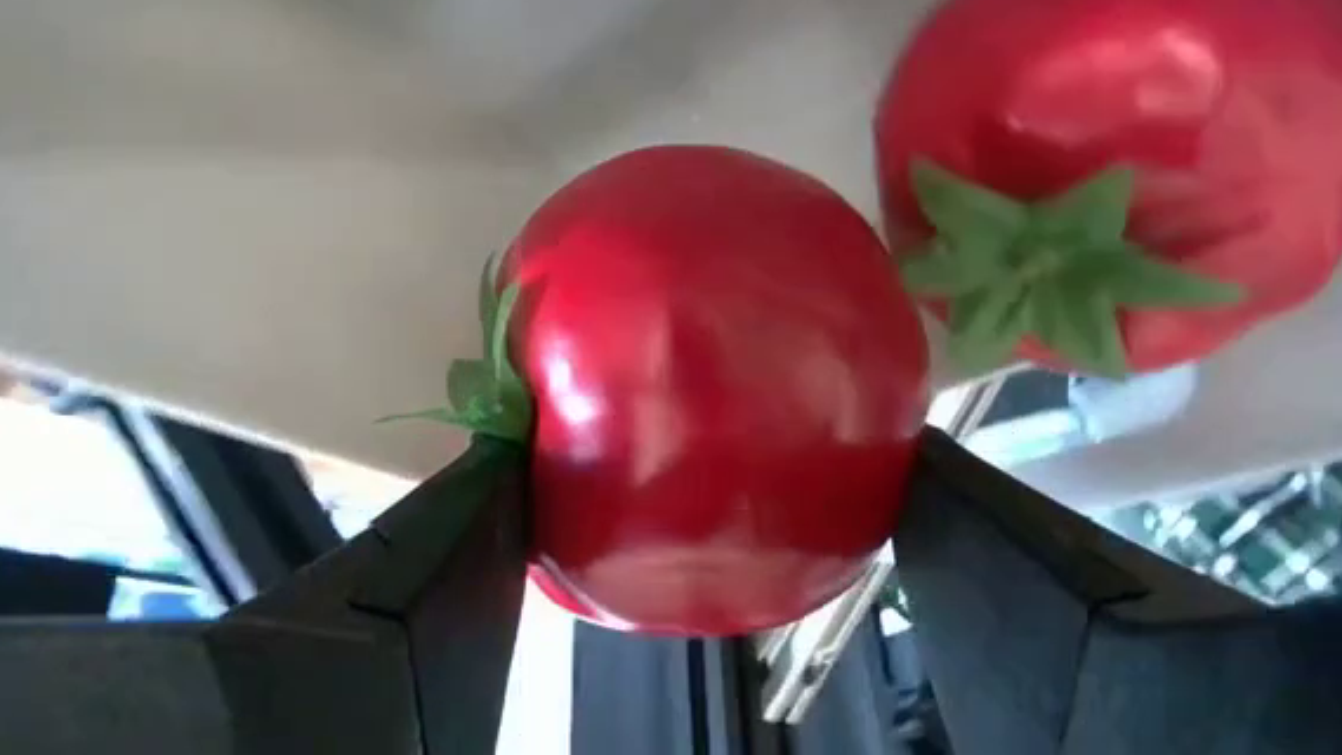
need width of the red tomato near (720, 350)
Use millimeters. Somewhere near 45mm.
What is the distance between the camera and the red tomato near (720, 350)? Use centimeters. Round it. Close to 8cm.
